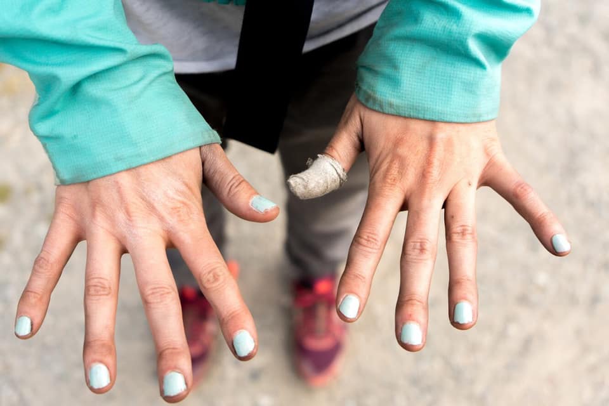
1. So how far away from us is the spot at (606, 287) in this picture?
110.4 cm
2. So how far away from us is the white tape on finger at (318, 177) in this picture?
58.2 cm
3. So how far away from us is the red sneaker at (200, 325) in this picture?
104.5 cm
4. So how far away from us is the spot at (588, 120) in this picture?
126.5 cm
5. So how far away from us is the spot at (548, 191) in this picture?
119.2 cm
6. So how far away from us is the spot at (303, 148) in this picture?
80.6 cm
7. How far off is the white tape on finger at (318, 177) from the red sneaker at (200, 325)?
52.2 cm
